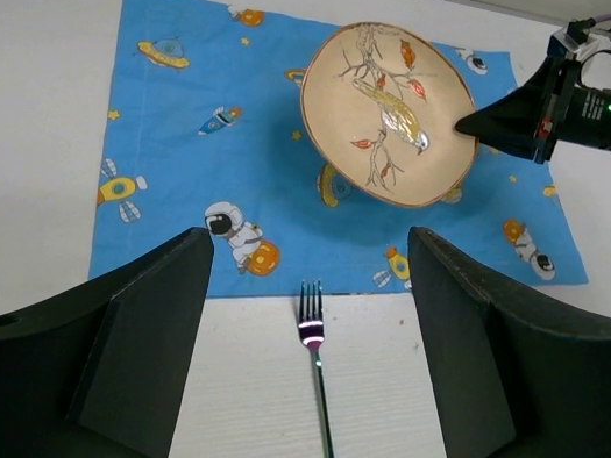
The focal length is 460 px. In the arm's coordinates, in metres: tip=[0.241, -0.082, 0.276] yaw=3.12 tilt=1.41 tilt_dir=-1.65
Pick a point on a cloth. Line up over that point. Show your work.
Cloth: at (208, 147)
Where the gripper would land: (210, 357)
Error right in the picture ≈ -0.025 m
Error up in the picture ≈ 0.199 m
Picture right, in the arm's axes = (cos(yaw), sin(yaw)) = (cos(3.12), sin(3.12)) = (-1.000, 0.022)
Picture up, in the arm's axes = (-sin(yaw), cos(yaw)) = (-0.022, -1.000)
Move = error right * picture right + error up * picture up = -0.025 * (-1.000, 0.022) + 0.199 * (-0.022, -1.000) = (0.021, -0.200) m
Goal = tip + move = (0.241, -0.082) + (0.021, -0.200) = (0.262, -0.282) m
Length of the move = sqrt(0.021^2 + (-0.200)^2) = 0.201 m
Lined up to begin with (within 0.02 m)? 0.201 >= 0.02, so no
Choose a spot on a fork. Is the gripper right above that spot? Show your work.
Fork: at (310, 312)
Where the gripper would land: (210, 357)
Error right in the picture ≈ 0.084 m
Error up in the picture ≈ 0.043 m
Picture right, in the arm's axes = (cos(yaw), sin(yaw)) = (cos(3.12), sin(3.12)) = (-1.000, 0.022)
Picture up, in the arm's axes = (-sin(yaw), cos(yaw)) = (-0.022, -1.000)
Move = error right * picture right + error up * picture up = 0.084 * (-1.000, 0.022) + 0.043 * (-0.022, -1.000) = (-0.085, -0.041) m
Goal = tip + move = (0.241, -0.082) + (-0.085, -0.041) = (0.156, -0.123) m
Length of the move = sqrt((-0.085)^2 + (-0.041)^2) = 0.094 m
Lined up (within 0.02 m)? 0.094 >= 0.02, so no
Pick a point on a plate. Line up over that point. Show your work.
Plate: at (384, 100)
Where the gripper would land: (210, 357)
Error right in the picture ≈ 0.141 m
Error up in the picture ≈ 0.249 m
Picture right, in the arm's axes = (cos(yaw), sin(yaw)) = (cos(3.12), sin(3.12)) = (-1.000, 0.022)
Picture up, in the arm's axes = (-sin(yaw), cos(yaw)) = (-0.022, -1.000)
Move = error right * picture right + error up * picture up = 0.141 * (-1.000, 0.022) + 0.249 * (-0.022, -1.000) = (-0.146, -0.246) m
Goal = tip + move = (0.241, -0.082) + (-0.146, -0.246) = (0.095, -0.328) m
Length of the move = sqrt((-0.146)^2 + (-0.246)^2) = 0.286 m
Lined up to begin with (within 0.02 m)? 0.286 >= 0.02, so no
